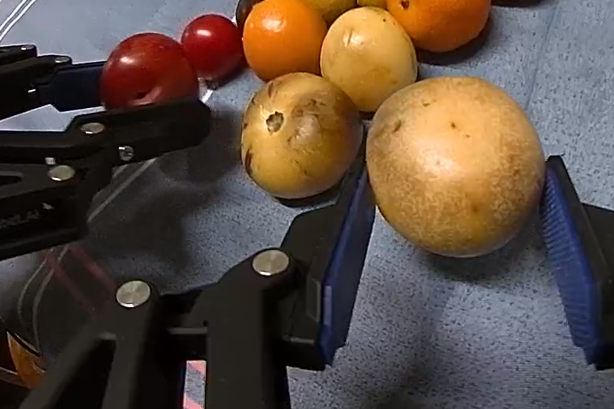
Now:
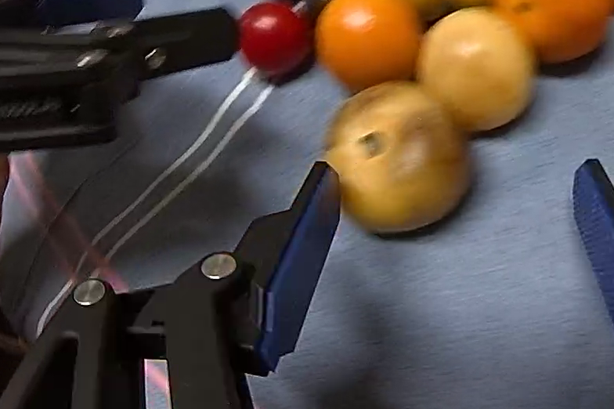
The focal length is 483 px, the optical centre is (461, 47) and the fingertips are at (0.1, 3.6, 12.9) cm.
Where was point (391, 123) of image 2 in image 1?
[287, 103]
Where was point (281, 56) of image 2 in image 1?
[218, 61]
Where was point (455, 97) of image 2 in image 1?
[342, 81]
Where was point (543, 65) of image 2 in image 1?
[424, 53]
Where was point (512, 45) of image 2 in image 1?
[391, 36]
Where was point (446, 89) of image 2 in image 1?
[334, 75]
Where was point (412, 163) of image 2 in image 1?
[303, 135]
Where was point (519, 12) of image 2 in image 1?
[402, 9]
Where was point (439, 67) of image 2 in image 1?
[329, 57]
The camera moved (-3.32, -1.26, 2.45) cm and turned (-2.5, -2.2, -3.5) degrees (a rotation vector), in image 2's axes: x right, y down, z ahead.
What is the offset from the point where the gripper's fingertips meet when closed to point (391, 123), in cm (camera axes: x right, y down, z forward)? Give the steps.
In image 1: (287, 103)
Lens distortion: too large to triangulate
Depth ~ 12.9 cm
Right of the camera = (x - centre x) * depth / focal length = (391 - 461) * 12.9 / 483 = -1.9 cm
Down from the camera = (y - centre y) * depth / focal length = (123 - 47) * 12.9 / 483 = 2.0 cm
From the fingertips = (right, down, depth) - fingertips = (-1.9, 2.0, 12.9) - (0.1, 3.6, 12.9) = (-2.0, -1.6, 0.0) cm
Between the fingers? maybe
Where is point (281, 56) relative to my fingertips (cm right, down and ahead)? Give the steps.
In image 1: (218, 61)
Lens distortion: too large to triangulate
Depth ~ 17.8 cm
Right of the camera ~ -7.0 cm
Down from the camera ~ 0.3 cm
From the fingertips = (right, down, depth) - fingertips = (-7.0, 0.3, 17.8) - (0.1, 3.6, 12.9) = (-7.1, -3.3, 4.9) cm
Between the fingers? no
